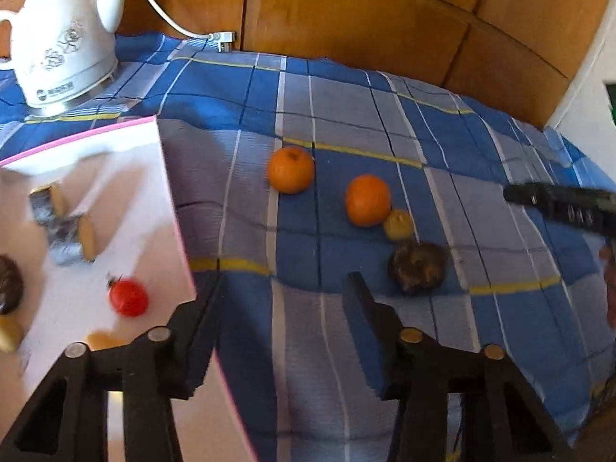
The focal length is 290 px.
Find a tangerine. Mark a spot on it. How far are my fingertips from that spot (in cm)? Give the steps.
Where the fingertips would meet: pixel (282, 276), depth ≈ 13.1 cm
Tangerine: pixel (367, 198), depth ≈ 22.6 cm
Forward = object depth − fingertip depth = 22.6 − 13.1 = 9.5 cm
Right of the fingertips ≈ 6.7 cm
Down from the fingertips ≈ -3.6 cm
Total distance = √(forward² + right² + down²) = √(9.5² + 6.7² + (-3.6)²) = 12.2 cm
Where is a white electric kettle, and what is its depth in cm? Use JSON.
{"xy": [62, 60], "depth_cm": 23.9}
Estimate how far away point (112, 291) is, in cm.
14.7
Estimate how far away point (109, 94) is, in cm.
31.1
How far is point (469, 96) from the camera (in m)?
0.501
